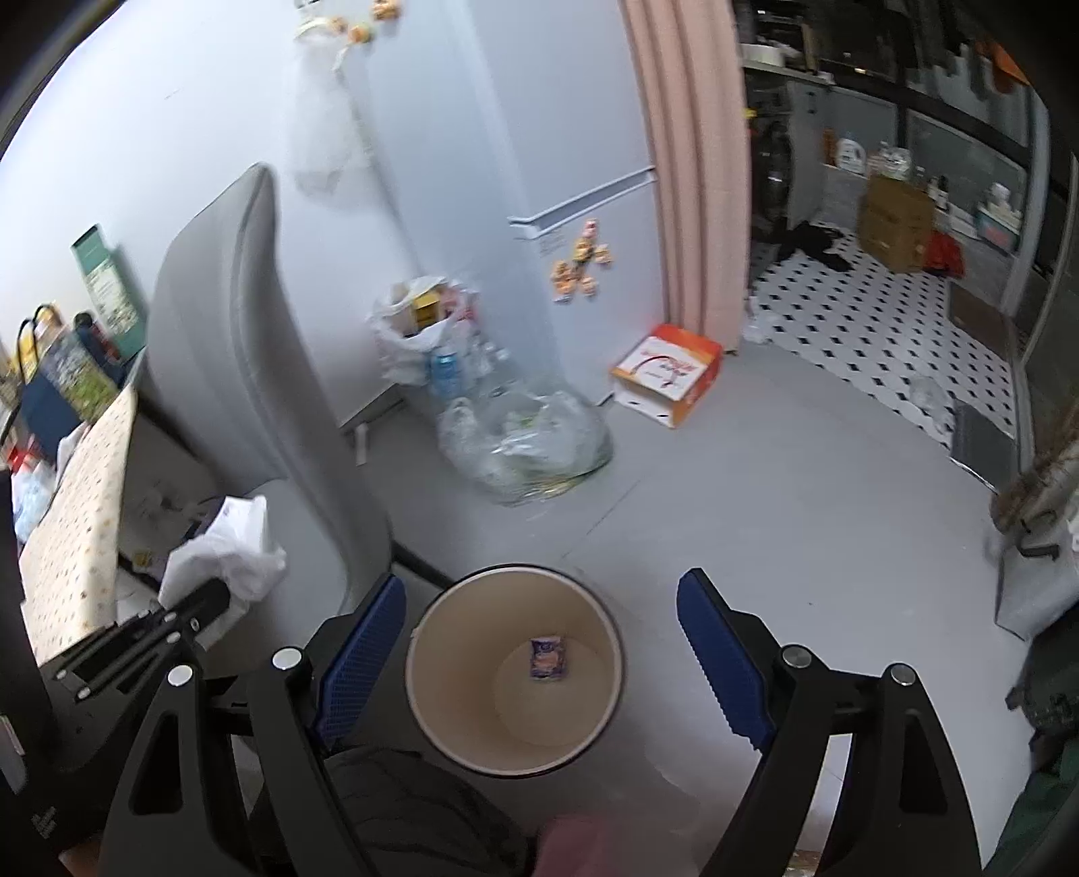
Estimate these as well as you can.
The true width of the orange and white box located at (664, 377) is 22.7 cm.
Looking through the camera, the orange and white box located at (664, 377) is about 102.0 cm away.
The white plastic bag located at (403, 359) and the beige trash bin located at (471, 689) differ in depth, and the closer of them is the beige trash bin.
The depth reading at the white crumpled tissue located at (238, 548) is 16.2 cm.
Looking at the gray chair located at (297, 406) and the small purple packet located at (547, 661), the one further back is the small purple packet.
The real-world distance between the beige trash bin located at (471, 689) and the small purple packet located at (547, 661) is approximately 12.9 cm.
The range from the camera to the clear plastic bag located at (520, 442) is 88.9 cm.
